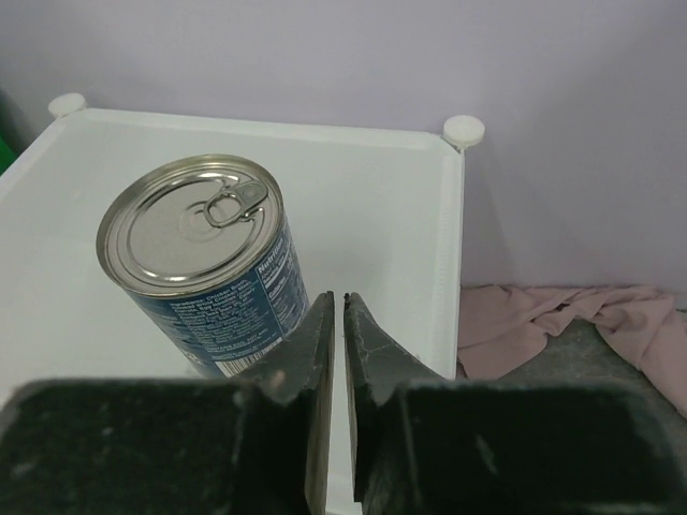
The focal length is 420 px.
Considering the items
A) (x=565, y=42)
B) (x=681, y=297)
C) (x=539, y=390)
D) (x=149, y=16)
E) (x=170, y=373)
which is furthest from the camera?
(x=681, y=297)

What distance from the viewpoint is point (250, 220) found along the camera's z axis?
7.49 inches

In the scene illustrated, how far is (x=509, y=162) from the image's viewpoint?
430mm

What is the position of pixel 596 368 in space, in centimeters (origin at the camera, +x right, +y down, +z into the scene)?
(33.7, 14.6, 55.3)

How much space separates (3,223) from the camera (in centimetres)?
34.0

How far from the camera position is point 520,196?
1.530 feet

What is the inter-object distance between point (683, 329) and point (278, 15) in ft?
1.978

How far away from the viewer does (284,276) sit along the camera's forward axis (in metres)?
0.203

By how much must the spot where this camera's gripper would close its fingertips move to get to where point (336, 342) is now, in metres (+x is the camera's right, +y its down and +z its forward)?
(-0.003, 0.038, 0.122)

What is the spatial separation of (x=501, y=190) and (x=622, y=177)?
0.388 feet

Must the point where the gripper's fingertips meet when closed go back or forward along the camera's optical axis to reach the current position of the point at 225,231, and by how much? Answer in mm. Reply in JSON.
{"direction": "forward", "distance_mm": 39}

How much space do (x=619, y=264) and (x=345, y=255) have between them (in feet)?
1.409

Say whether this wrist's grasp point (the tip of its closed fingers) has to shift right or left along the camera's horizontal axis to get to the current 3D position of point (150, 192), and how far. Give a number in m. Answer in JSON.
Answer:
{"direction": "left", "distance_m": 0.093}

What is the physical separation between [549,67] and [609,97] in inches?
2.53

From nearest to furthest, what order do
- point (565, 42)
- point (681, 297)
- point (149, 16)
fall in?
point (565, 42) → point (149, 16) → point (681, 297)

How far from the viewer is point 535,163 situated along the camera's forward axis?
1.403 ft

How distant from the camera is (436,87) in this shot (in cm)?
37.5

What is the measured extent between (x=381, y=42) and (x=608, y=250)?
0.386m

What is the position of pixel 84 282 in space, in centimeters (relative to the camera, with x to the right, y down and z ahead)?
(-19.0, 1.8, 30.5)

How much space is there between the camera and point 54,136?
402 mm

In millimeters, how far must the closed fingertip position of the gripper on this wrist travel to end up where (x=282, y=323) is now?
80

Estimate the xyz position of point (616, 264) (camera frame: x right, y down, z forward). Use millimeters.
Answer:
(357, 7, 542)

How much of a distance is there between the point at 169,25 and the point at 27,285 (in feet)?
0.835

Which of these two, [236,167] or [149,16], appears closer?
[236,167]

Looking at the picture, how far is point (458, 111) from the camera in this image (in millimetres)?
391

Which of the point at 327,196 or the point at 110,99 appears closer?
the point at 327,196

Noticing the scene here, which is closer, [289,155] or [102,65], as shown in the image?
[289,155]
